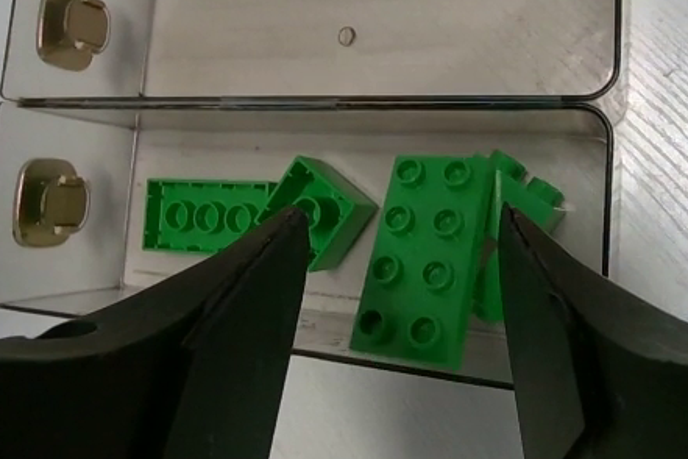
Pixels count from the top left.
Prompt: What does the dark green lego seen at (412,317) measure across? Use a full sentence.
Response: A gripper closing on the dark green lego seen at (412,317) needs an opening of about 32 millimetres.

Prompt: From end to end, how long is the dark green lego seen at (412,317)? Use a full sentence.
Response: The longest side of the dark green lego seen at (412,317) is approximately 62 millimetres.

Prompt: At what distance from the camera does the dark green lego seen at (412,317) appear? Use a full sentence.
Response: Relative to the camera, the dark green lego seen at (412,317) sits at a depth of 176 millimetres.

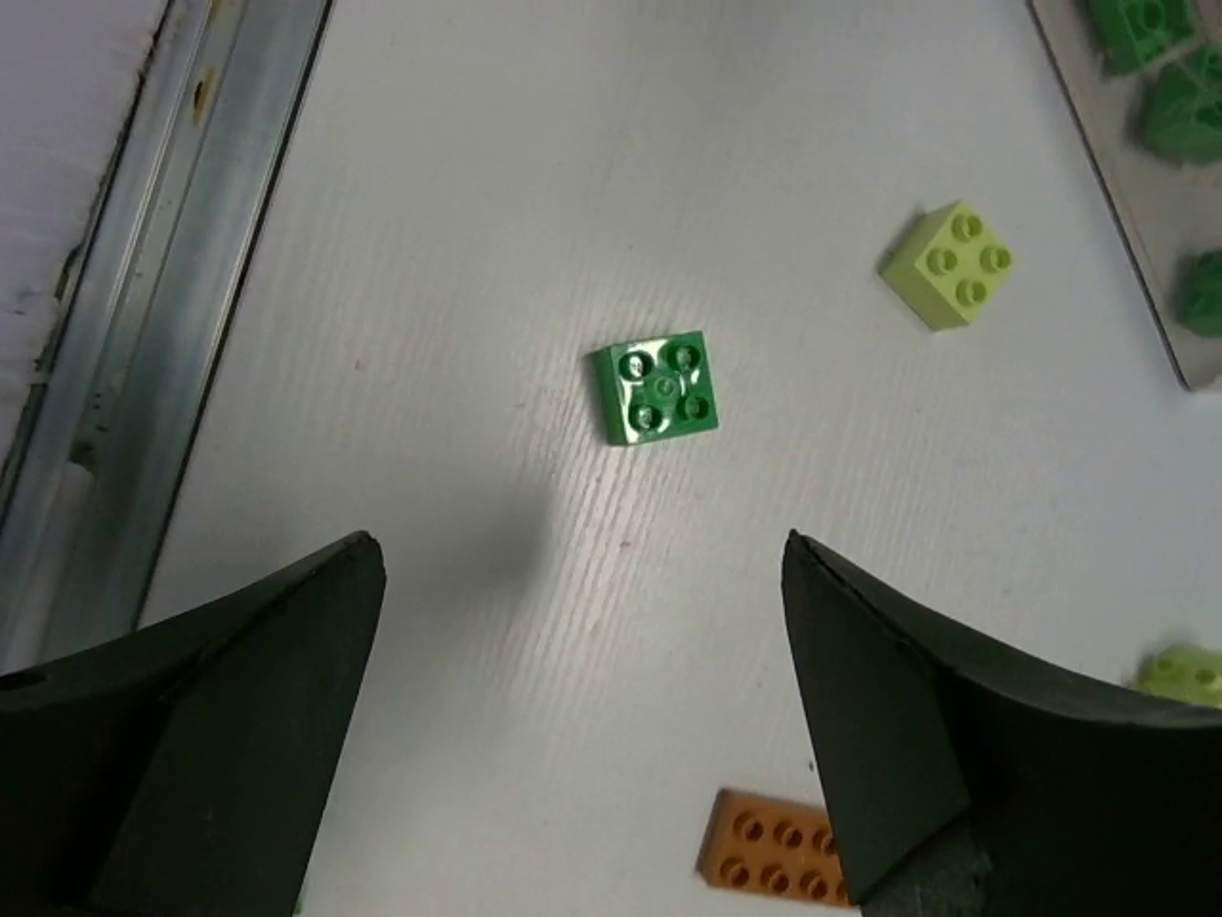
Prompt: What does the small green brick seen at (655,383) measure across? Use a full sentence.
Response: A gripper closing on the small green brick seen at (655,383) needs an opening of about 35 millimetres.

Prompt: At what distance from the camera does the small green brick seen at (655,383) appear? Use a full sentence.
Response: Relative to the camera, the small green brick seen at (655,383) sits at a depth of 233 millimetres.

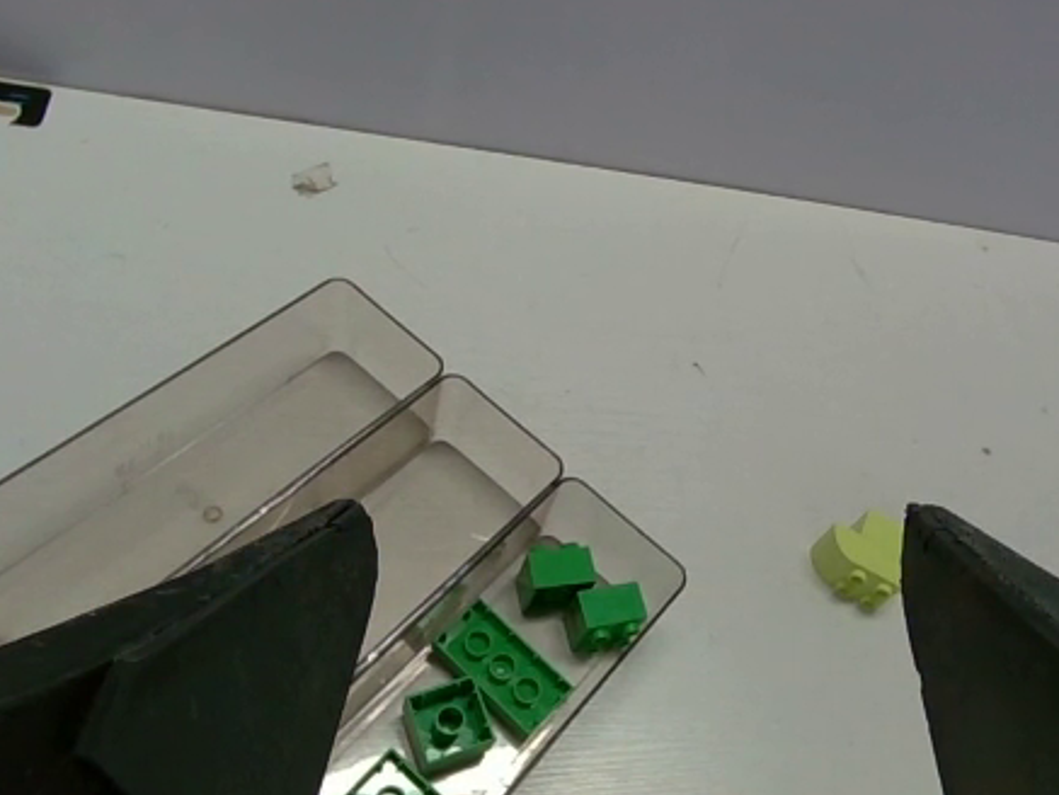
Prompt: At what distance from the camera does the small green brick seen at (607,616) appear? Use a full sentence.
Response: Relative to the camera, the small green brick seen at (607,616) sits at a depth of 454 millimetres.

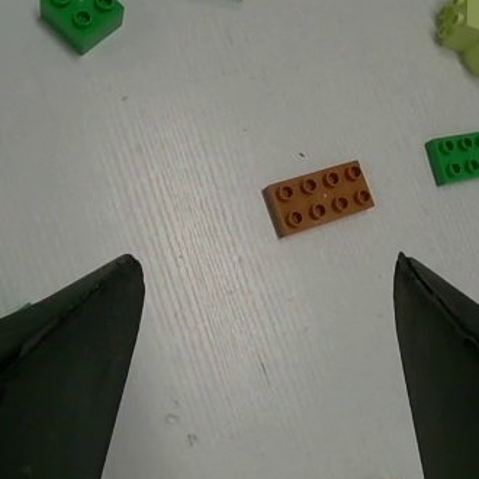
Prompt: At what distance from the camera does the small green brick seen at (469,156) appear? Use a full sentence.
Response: Relative to the camera, the small green brick seen at (469,156) sits at a depth of 392 millimetres.

